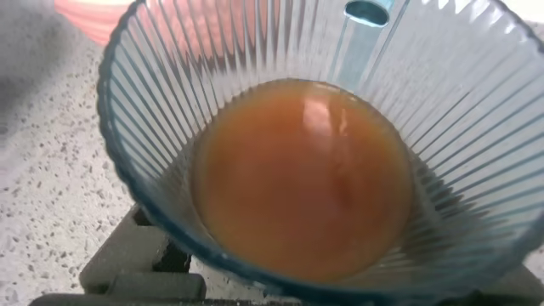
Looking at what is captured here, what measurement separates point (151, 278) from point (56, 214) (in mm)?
120

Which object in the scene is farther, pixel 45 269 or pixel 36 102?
pixel 36 102

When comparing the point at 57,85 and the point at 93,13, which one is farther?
the point at 57,85

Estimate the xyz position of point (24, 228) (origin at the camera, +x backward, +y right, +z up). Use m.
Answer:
(-0.142, -0.128, -0.038)

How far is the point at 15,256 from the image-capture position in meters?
0.14

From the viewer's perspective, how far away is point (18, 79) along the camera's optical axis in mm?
191

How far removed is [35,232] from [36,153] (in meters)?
0.05

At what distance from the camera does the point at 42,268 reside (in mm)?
133

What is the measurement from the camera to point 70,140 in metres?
0.17

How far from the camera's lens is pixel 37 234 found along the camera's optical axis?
0.463 feet

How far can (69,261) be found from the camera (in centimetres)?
13.6

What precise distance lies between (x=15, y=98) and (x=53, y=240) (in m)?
0.11

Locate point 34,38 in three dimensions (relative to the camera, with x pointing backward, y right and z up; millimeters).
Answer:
(-212, -183, 91)

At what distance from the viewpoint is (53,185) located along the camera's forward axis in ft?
0.51

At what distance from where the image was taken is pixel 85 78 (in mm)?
194

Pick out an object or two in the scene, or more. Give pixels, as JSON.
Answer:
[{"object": "cup", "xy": [161, 110]}]

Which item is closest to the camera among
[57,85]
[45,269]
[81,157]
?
[45,269]

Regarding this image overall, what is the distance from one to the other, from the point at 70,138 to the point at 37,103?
0.133 feet
